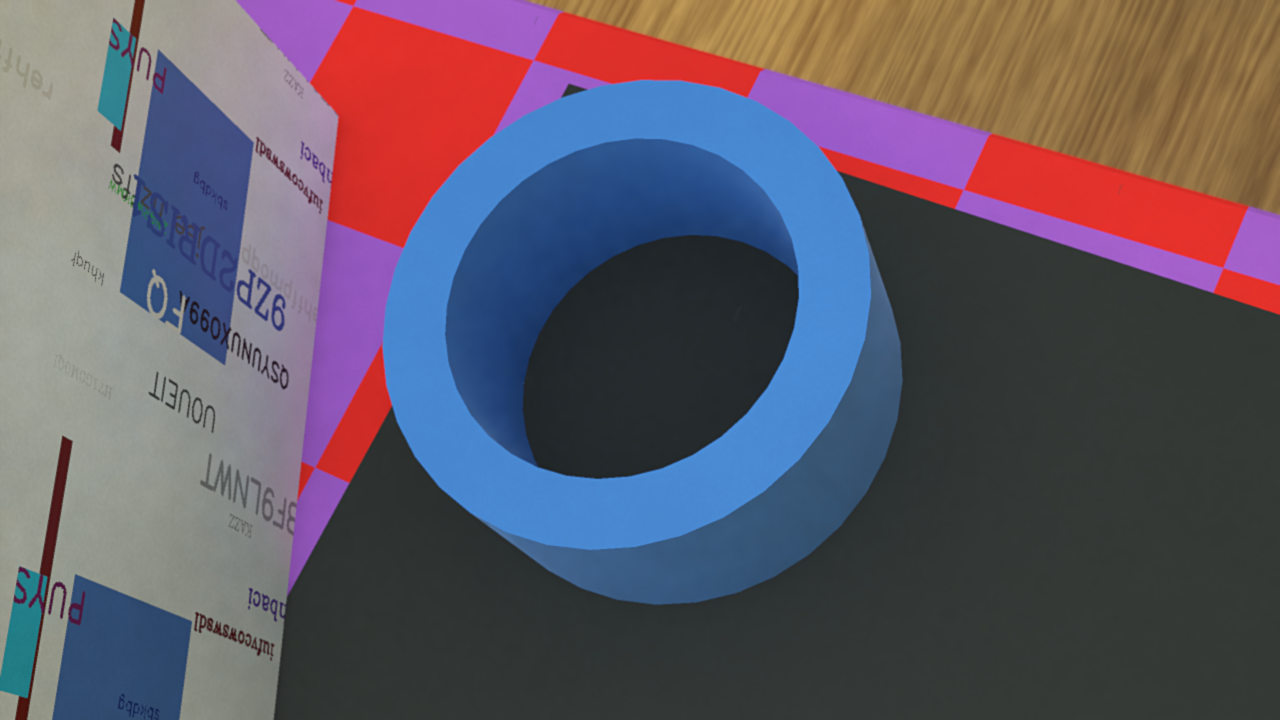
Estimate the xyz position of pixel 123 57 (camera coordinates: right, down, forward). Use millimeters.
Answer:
(-107, -63, 329)

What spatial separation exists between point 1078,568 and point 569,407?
0.121 metres

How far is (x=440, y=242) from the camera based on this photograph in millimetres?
344

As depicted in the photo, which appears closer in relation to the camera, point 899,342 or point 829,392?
point 829,392

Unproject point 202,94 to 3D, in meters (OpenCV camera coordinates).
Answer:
(-0.099, -0.060, 0.358)

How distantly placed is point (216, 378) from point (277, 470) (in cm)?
3.3

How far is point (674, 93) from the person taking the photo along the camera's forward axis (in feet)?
1.120

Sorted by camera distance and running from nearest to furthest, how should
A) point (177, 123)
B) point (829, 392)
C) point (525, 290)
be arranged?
point (829, 392) < point (177, 123) < point (525, 290)

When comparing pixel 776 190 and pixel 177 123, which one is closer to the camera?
pixel 776 190

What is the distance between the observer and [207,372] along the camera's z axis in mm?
350

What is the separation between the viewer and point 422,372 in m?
0.334

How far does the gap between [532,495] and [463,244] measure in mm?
60

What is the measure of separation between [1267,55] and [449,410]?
3.491ft

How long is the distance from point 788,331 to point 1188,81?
0.974 m

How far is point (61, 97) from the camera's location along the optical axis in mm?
307

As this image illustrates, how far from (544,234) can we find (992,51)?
1001mm

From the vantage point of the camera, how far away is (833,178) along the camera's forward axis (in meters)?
0.323

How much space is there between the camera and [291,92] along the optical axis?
1.311 feet

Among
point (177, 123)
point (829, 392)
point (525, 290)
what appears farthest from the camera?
point (525, 290)

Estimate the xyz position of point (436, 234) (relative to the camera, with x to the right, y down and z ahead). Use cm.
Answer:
(-4.4, -2.7, 34.5)

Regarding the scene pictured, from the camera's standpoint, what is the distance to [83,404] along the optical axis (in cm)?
30.6

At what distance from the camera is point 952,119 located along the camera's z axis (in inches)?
50.29
